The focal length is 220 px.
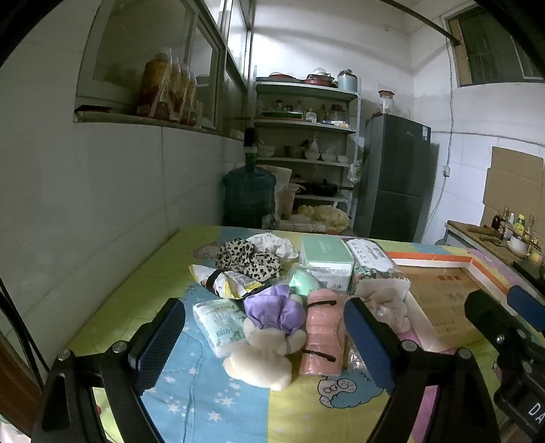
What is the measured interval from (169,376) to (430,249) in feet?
2.134

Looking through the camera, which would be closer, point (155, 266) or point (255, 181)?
point (155, 266)

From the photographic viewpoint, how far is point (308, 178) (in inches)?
88.50

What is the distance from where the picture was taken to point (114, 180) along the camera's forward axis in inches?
11.14

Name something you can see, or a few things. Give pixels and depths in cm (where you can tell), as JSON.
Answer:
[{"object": "pink rolled towel", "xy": [322, 333], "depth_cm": 19.7}, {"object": "shelf rack", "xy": [304, 149], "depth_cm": 205.2}, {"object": "tissue pack", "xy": [219, 322], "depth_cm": 21.1}, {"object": "mint-green box", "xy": [327, 257], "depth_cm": 28.5}, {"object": "water jug", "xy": [250, 196]}, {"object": "colourful cloth-covered table", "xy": [232, 412], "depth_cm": 13.4}]

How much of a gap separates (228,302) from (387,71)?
296.7 cm

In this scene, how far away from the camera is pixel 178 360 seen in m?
0.183

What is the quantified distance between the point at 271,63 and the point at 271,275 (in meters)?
2.512

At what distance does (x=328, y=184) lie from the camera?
2160 millimetres

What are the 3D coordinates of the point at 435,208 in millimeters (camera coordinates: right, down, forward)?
(1710, -175, 1852)

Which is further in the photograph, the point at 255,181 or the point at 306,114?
the point at 306,114

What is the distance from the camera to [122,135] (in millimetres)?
286

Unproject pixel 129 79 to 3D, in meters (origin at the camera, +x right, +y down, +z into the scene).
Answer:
(-0.308, -0.323, 0.333)

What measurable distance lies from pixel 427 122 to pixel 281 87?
1664 mm

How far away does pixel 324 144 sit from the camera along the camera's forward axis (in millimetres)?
2174

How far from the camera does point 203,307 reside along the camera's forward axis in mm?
235

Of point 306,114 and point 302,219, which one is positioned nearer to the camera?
point 302,219

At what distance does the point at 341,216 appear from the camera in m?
1.354
